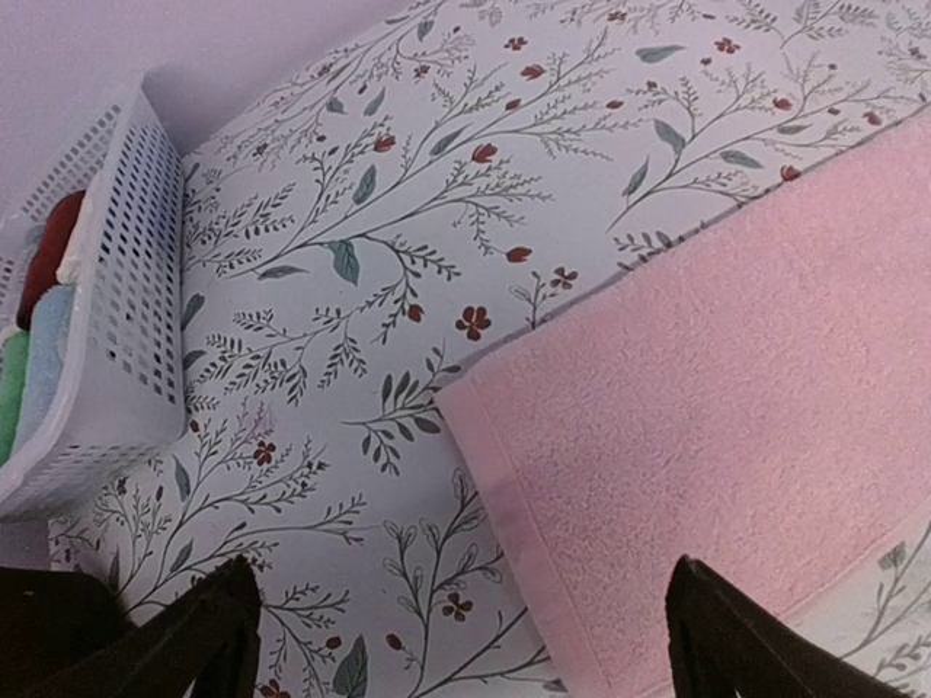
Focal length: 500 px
The distance from the gripper fingertips to the pink towel at 725,410 is what?
5.2 inches
